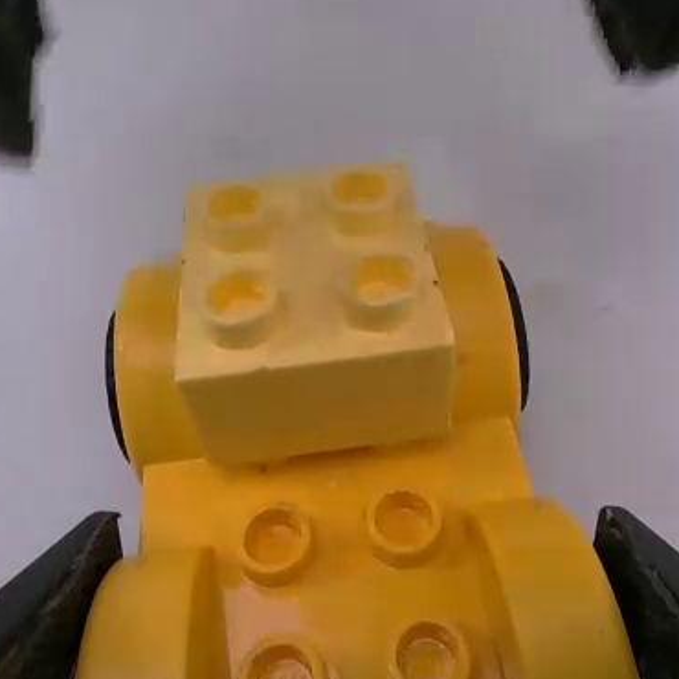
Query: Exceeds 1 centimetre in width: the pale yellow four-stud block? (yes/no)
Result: yes
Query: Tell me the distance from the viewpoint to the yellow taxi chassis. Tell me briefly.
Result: Depth: 9.3 centimetres.
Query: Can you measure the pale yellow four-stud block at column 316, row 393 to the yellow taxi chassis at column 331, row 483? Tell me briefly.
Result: They're about 1.5 centimetres apart.
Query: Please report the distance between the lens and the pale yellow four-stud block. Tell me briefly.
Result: Estimated at 8.5 centimetres.
